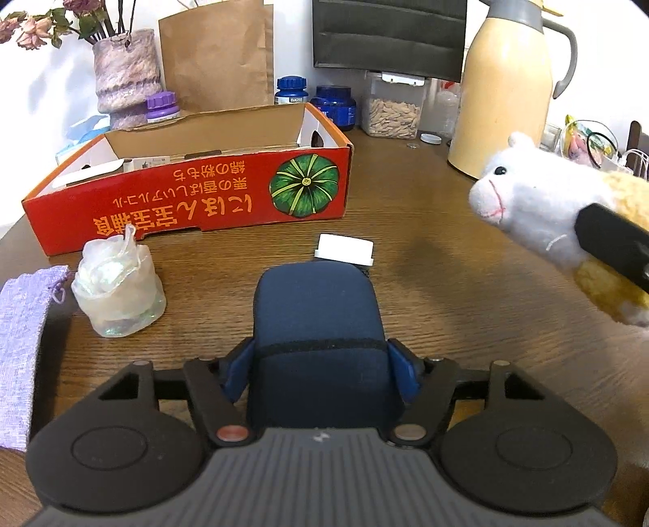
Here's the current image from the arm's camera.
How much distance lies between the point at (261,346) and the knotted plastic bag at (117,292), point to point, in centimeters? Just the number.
8.9
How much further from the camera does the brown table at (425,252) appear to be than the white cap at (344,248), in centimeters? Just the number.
3.7
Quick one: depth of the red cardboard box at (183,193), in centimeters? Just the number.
22.3
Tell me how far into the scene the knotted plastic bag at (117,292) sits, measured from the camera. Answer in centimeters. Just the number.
13.7
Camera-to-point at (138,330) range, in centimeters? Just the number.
16.1
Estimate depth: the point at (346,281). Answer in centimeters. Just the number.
15.1
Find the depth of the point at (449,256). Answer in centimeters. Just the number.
24.3
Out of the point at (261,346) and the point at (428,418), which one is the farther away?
point at (261,346)
